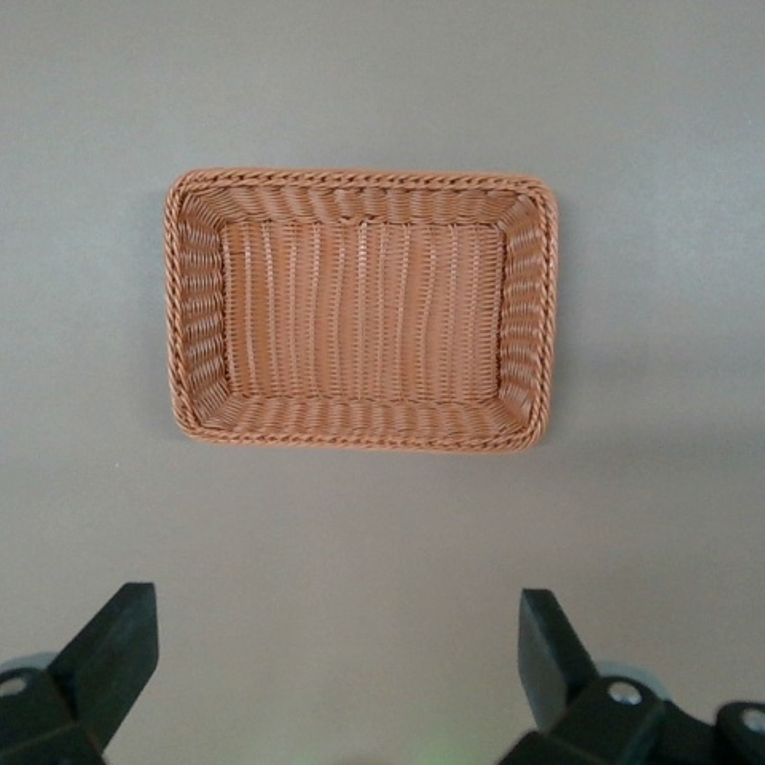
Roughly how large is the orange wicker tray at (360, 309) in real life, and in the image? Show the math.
True size ≈ 34.5 cm
Edges: (167, 305), (554, 314)
Size in the image = √((554 - 167)² + (314 - 305)²) = 387 px
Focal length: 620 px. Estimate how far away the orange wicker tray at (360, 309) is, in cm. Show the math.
Depth = focal length × true size / size in the image = 620 × 34.5 / 387 = 55.3 cm
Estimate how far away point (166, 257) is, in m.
0.545
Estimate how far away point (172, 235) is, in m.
0.544
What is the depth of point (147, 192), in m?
0.596
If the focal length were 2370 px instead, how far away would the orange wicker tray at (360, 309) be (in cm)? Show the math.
Depth = focal length × true size / size in the image = 2370 × 34.5 / 387 = 211.3 cm
